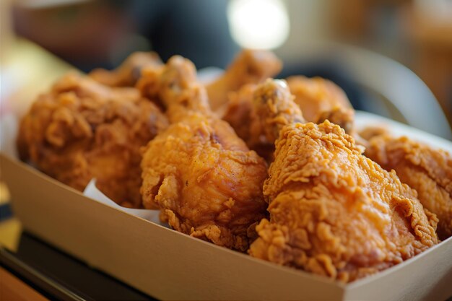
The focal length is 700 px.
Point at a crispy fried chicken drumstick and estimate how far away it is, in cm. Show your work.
Pixel: (336, 208)
Edge pixels: (268, 170), (417, 252)
Apparent span = √((417 - 268)² + (252 - 170)²) = 170 px
Actual span ≈ 7.0 cm
Depth = focal length · actual span / apparent span = 700 · 7.0 / 170 = 28.8 cm
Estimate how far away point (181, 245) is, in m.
0.302
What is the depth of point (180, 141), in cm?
34.1
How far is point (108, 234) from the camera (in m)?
0.341
